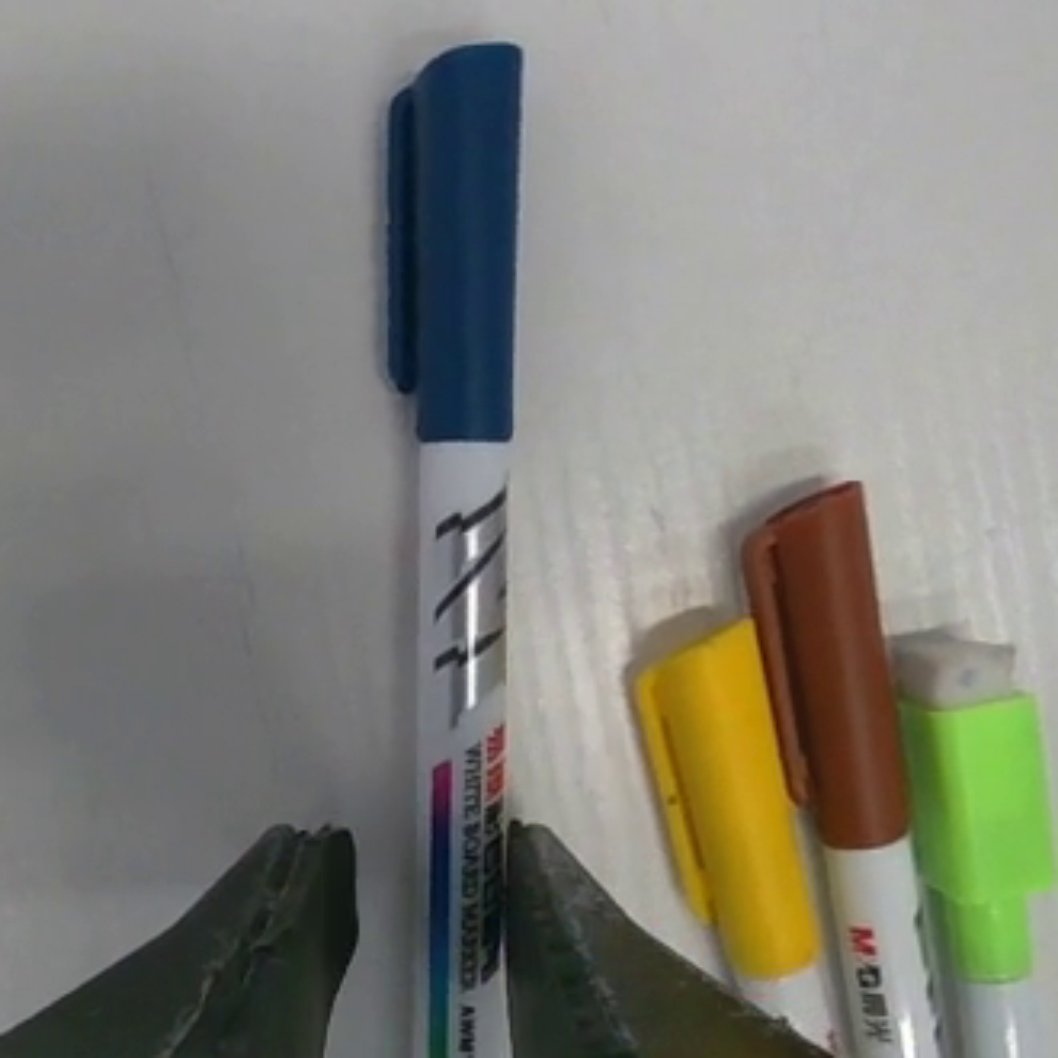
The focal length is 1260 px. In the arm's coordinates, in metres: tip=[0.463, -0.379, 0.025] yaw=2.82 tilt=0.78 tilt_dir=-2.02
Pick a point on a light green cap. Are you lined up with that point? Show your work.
Light green cap: pixel (976, 758)
Where the gripper would land if lowered vertically: (412, 851)
Offset right in the picture ≈ 0.062 m
Offset up in the picture ≈ 0.012 m
Picture right, in the arm's axes = (cos(yaw), sin(yaw)) = (cos(2.82), sin(2.82)) = (-0.949, 0.316)
Picture up, in the arm's axes = (-sin(yaw), cos(yaw)) = (-0.316, -0.949)
Move = offset right × picture right + offset up × picture up = 0.062 × (-0.949, 0.316) + 0.012 × (-0.316, -0.949) = (-0.063, 0.008) m
New position = tip + move = (0.463, -0.379) + (-0.063, 0.008) = (0.400, -0.371) m
Distance to move = √((-0.063)² + 0.008²) = 0.064 m
Lined up (within 0.02 m)? 0.064 ≥ 0.02, so no
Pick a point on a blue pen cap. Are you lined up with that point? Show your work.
Blue pen cap: pixel (456, 123)
Where the gripper would land if lowered vertically: (412, 851)
Offset right in the picture ≈ 0.004 m
Offset up in the picture ≈ 0.079 m
Picture right, in the arm's axes = (cos(yaw), sin(yaw)) = (cos(2.82), sin(2.82)) = (-0.949, 0.316)
Picture up, in the arm's axes = (-sin(yaw), cos(yaw)) = (-0.316, -0.949)
Move = offset right × picture right + offset up × picture up = 0.004 × (-0.949, 0.316) + 0.079 × (-0.316, -0.949) = (-0.029, -0.074) m
New position = tip + move = (0.463, -0.379) + (-0.029, -0.074) = (0.434, -0.453) m
Distance to move = √((-0.029)² + (-0.074)²) = 0.079 m
Lined up (within 0.02 m)? 0.079 ≥ 0.02, so no
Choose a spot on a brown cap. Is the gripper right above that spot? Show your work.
Brown cap: pixel (812, 556)
Where the gripper would land if lowered vertically: (412, 851)
Offset right in the picture ≈ 0.043 m
Offset up in the picture ≈ 0.035 m
Picture right, in the arm's axes = (cos(yaw), sin(yaw)) = (cos(2.82), sin(2.82)) = (-0.949, 0.316)
Picture up, in the arm's axes = (-sin(yaw), cos(yaw)) = (-0.316, -0.949)
Move = offset right × picture right + offset up × picture up = 0.043 × (-0.949, 0.316) + 0.035 × (-0.316, -0.949) = (-0.052, -0.020) m
New position = tip + move = (0.463, -0.379) + (-0.052, -0.020) = (0.411, -0.399) m
Distance to move = √((-0.052)² + (-0.020)²) = 0.056 m
Lined up (within 0.02 m)? 0.056 ≥ 0.02, so no
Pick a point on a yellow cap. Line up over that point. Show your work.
Yellow cap: pixel (706, 716)
Where the gripper would land if lowered vertically: (412, 851)
Offset right in the picture ≈ 0.032 m
Offset up in the picture ≈ 0.017 m
Picture right, in the arm's axes = (cos(yaw), sin(yaw)) = (cos(2.82), sin(2.82)) = (-0.949, 0.316)
Picture up, in the arm's axes = (-sin(yaw), cos(yaw)) = (-0.316, -0.949)
Move = offset right × picture right + offset up × picture up = 0.032 × (-0.949, 0.316) + 0.017 × (-0.316, -0.949) = (-0.036, -0.006) m
New position = tip + move = (0.463, -0.379) + (-0.036, -0.006) = (0.427, -0.385) m
Distance to move = √((-0.036)² + (-0.006)²) = 0.036 m
Already lined up (within 0.02 m)? 0.036 ≥ 0.02, so no
